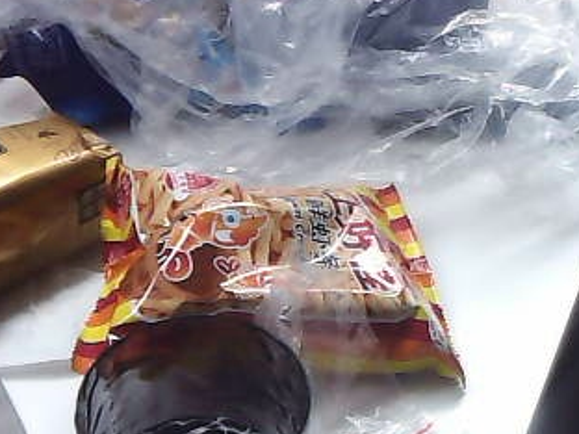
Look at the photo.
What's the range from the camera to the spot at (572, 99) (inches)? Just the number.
21

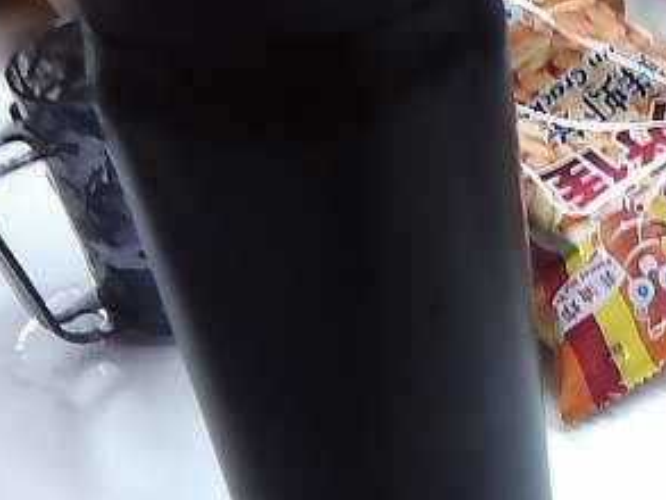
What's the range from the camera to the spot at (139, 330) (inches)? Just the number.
14

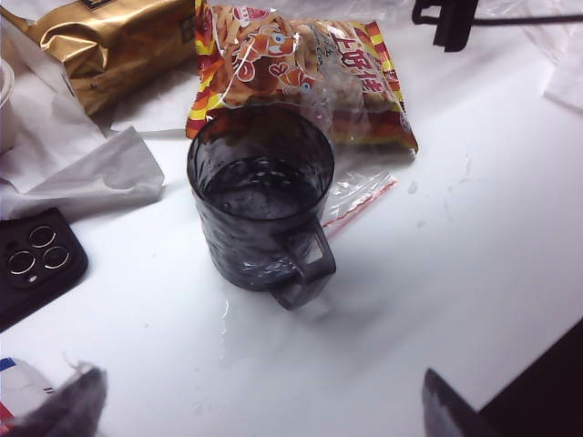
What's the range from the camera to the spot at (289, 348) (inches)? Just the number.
10

